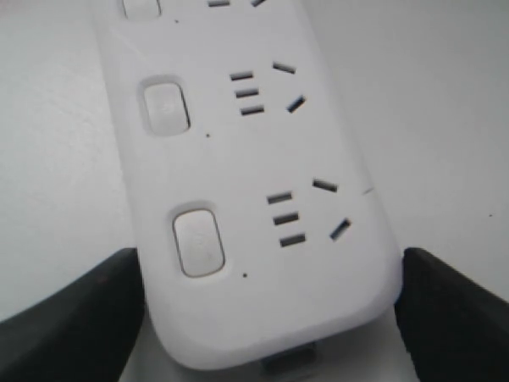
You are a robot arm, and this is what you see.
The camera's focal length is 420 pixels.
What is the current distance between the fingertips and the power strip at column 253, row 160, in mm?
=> Roughly 40 mm.
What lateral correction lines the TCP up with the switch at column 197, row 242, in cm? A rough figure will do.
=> Left: 2 cm.
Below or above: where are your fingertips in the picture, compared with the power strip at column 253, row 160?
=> Below.
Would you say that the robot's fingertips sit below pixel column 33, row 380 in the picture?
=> No.
